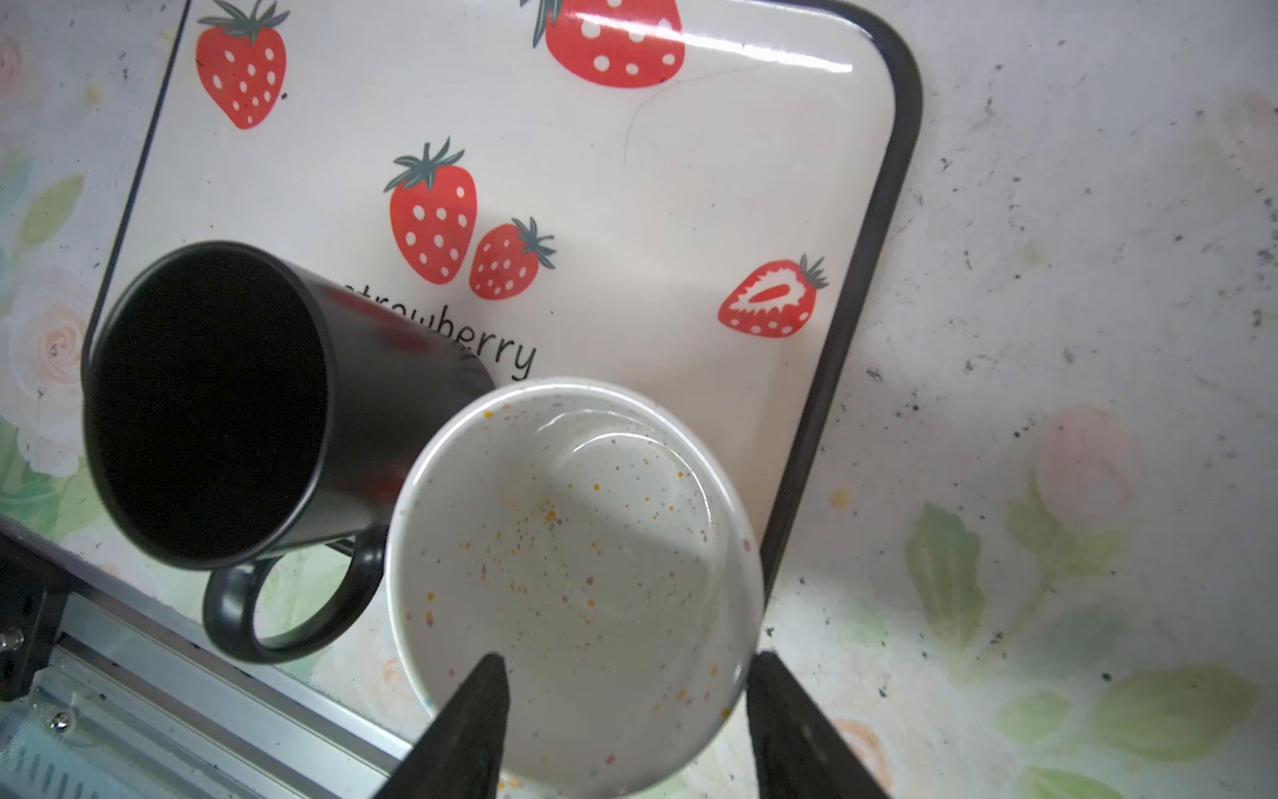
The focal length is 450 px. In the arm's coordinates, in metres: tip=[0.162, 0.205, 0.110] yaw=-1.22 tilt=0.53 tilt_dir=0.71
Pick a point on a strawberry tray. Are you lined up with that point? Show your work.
Strawberry tray: at (692, 172)
Going straight down, the gripper lands at: (666, 558)
Offset right in the image ≈ 0.012 m
Offset up in the image ≈ 0.155 m
Image right, in the arm's axes = (cos(yaw), sin(yaw)) = (cos(-1.22), sin(-1.22)) = (0.344, -0.939)
Image up, in the arm's axes = (-sin(yaw), cos(yaw)) = (0.939, 0.344)
Move = offset right × image right + offset up × image up = 0.012 × (0.344, -0.939) + 0.155 × (0.939, 0.344) = (0.150, 0.042) m
Goal = tip + move = (0.162, 0.205) + (0.150, 0.042) = (0.312, 0.247) m
Distance to move = √(0.150² + 0.042²) = 0.156 m
Lined up (within 0.02 m)? 0.156 ≥ 0.02, so no
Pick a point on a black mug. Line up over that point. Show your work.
Black mug: at (207, 402)
Going straight down, the gripper lands at: (666, 558)
Offset right in the image ≈ -0.146 m
Offset up in the image ≈ 0.059 m
Image right, in the arm's axes = (cos(yaw), sin(yaw)) = (cos(-1.22), sin(-1.22)) = (0.344, -0.939)
Image up, in the arm's axes = (-sin(yaw), cos(yaw)) = (0.939, 0.344)
Move = offset right × image right + offset up × image up = -0.146 × (0.344, -0.939) + 0.059 × (0.939, 0.344) = (0.005, 0.157) m
Goal = tip + move = (0.162, 0.205) + (0.005, 0.157) = (0.167, 0.362) m
Distance to move = √(0.005² + 0.157²) = 0.157 m
Lined up before moving (within 0.02 m)? 0.157 ≥ 0.02, so no
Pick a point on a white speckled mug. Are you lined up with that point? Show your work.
White speckled mug: at (574, 553)
Going straight down, the gripper lands at: (666, 558)
Offset right in the image ≈ -0.039 m
Offset up in the image ≈ 0.001 m
Image right, in the arm's axes = (cos(yaw), sin(yaw)) = (cos(-1.22), sin(-1.22)) = (0.344, -0.939)
Image up, in the arm's axes = (-sin(yaw), cos(yaw)) = (0.939, 0.344)
Move = offset right × image right + offset up × image up = -0.039 × (0.344, -0.939) + 0.001 × (0.939, 0.344) = (-0.012, 0.037) m
Goal = tip + move = (0.162, 0.205) + (-0.012, 0.037) = (0.150, 0.242) m
Distance to move = √((-0.012)² + 0.037²) = 0.039 m
Lined up (within 0.02 m)? 0.039 ≥ 0.02, so no
